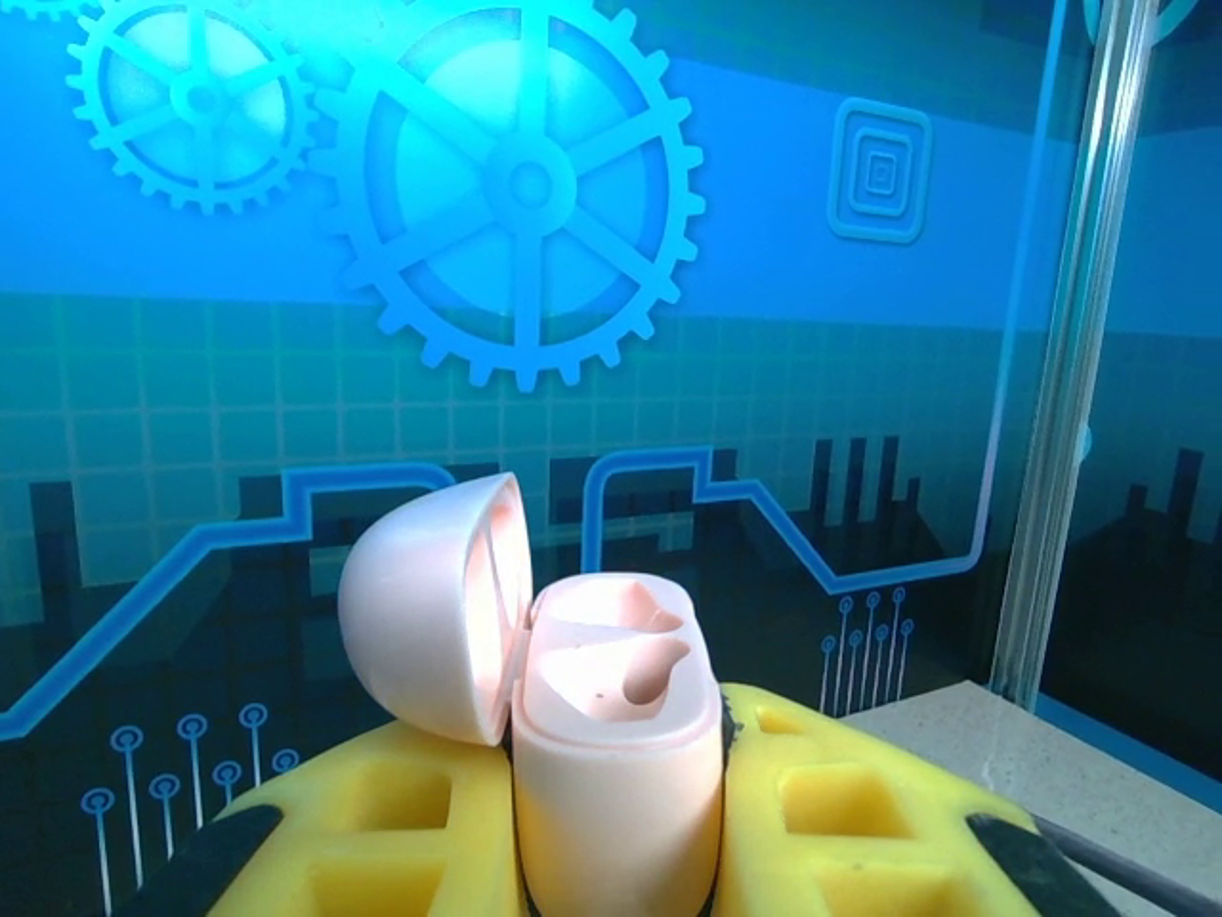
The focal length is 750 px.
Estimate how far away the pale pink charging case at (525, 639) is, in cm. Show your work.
Physical span ≈ 4.7 cm
Endpoints: (416, 500), (713, 879)
Span in pixels = √((713 - 416)² + (879 - 500)²) = 482 px
Depth = focal length · physical span / span in pixels = 750 · 4.7 / 482 = 7.3 cm
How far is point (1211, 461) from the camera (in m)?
0.692
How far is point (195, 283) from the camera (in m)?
0.443
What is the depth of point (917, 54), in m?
0.650
